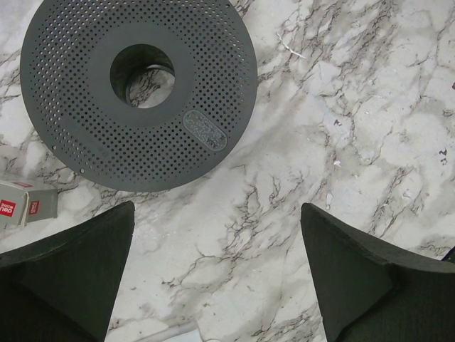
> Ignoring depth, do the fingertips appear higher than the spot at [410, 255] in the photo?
Yes.
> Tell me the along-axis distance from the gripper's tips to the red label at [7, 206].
5.3 cm.
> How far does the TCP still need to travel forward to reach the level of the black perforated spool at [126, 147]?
8.9 cm.
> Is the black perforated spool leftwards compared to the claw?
Yes.
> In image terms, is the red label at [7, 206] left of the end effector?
Yes.
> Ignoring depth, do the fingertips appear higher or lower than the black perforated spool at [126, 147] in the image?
Lower.
